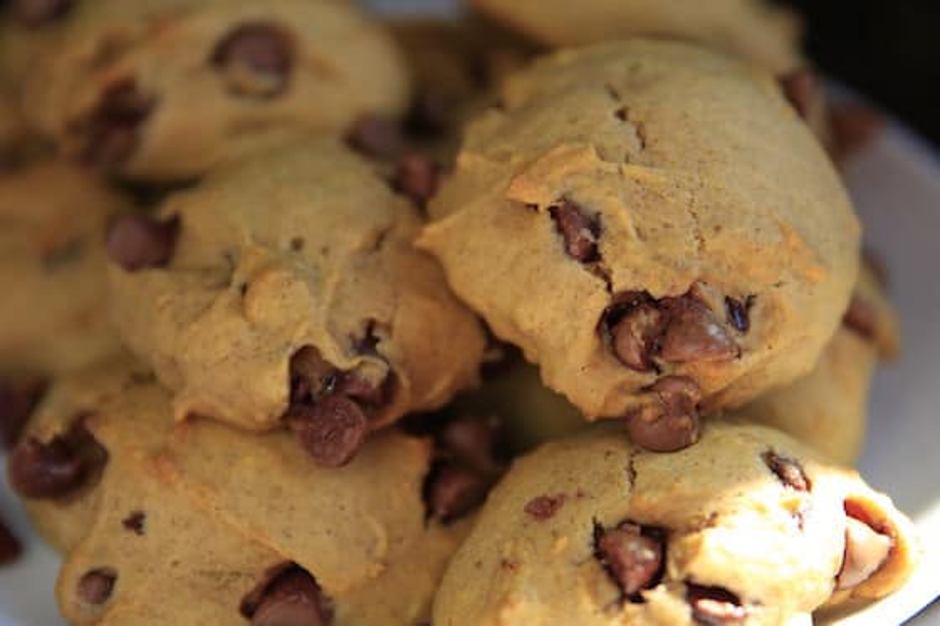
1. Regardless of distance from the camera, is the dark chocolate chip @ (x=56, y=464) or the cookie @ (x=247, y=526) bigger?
cookie
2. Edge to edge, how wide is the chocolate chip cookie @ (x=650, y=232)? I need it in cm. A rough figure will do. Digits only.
5
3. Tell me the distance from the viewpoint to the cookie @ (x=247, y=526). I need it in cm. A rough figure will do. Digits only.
24
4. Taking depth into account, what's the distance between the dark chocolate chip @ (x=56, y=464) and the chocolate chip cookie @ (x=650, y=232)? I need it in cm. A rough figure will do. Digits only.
9
